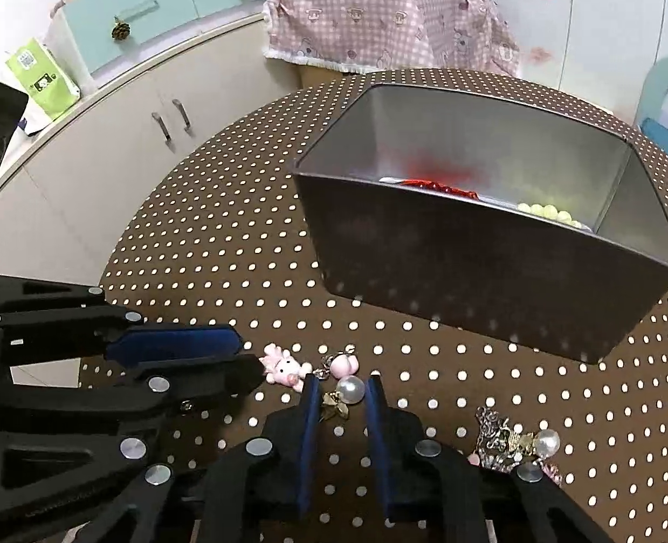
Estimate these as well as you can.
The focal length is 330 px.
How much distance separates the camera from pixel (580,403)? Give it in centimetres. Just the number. 10
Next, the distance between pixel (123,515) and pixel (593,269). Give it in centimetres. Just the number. 14
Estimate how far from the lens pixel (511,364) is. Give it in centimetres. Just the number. 12
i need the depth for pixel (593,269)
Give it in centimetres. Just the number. 8
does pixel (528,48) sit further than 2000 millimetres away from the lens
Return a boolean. false
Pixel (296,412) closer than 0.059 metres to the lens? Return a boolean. false
